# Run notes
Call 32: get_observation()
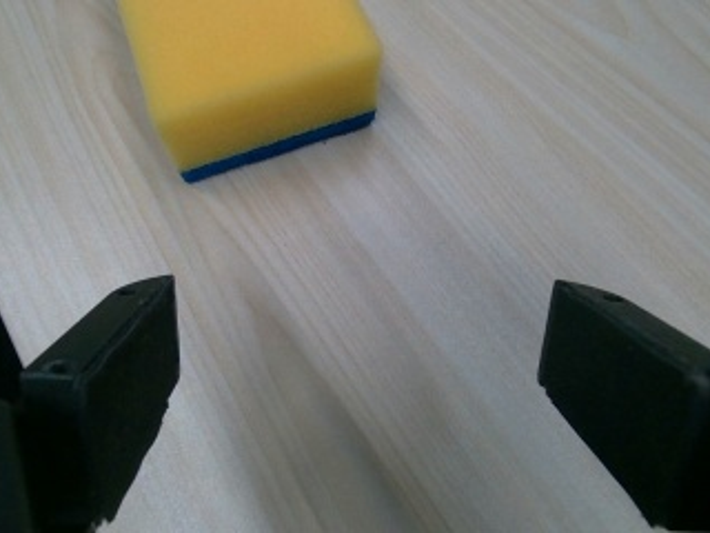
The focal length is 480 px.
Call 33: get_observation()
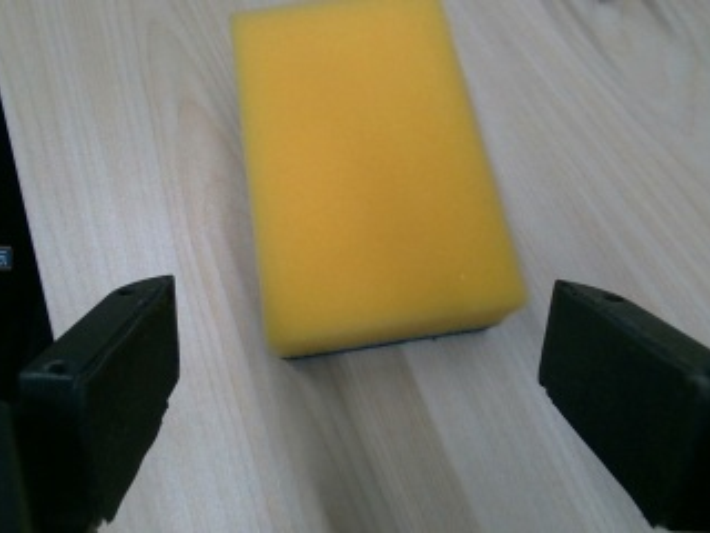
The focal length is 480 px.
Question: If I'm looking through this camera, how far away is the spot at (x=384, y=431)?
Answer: 14.9 centimetres.

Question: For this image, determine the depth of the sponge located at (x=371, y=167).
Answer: I'd estimate 13.8 centimetres.

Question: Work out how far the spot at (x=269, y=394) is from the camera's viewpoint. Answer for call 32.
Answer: The depth is 13.7 centimetres.

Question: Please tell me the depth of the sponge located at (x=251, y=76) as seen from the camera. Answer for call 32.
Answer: About 13.4 centimetres.

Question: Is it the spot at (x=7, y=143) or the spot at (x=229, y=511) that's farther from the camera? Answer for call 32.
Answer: The spot at (x=7, y=143) is farther.

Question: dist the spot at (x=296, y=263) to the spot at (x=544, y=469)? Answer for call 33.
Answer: Roughly 9.6 centimetres.

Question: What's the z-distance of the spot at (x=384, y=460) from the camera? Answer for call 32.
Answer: 13.3 centimetres or so.

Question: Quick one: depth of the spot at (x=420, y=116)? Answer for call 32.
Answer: Approximately 17.2 centimetres.

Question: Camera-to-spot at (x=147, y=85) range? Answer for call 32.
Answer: 13.3 centimetres.

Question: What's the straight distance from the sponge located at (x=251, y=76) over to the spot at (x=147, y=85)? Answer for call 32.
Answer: Straight line: 3.0 centimetres.

